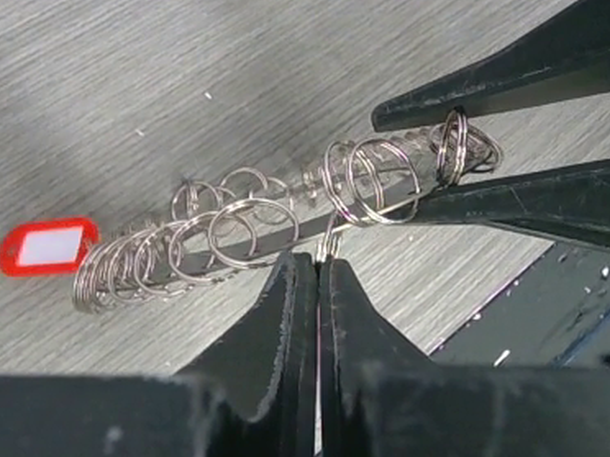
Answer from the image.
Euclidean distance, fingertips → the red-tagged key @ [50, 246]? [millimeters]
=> About 139 mm.
